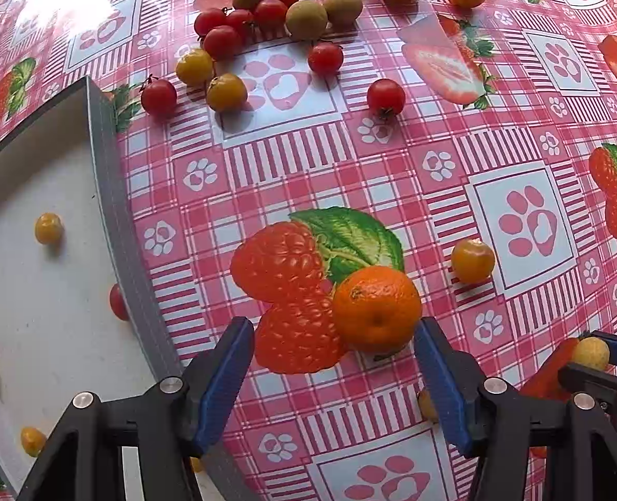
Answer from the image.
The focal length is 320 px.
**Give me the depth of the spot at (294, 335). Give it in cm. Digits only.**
15.6

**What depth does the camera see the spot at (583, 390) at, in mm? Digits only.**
111

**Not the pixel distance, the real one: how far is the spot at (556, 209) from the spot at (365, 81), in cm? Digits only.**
15.0

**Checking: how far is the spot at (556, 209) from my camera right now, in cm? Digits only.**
16.3

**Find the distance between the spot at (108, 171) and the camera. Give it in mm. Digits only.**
144

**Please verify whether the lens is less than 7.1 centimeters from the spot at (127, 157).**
nope

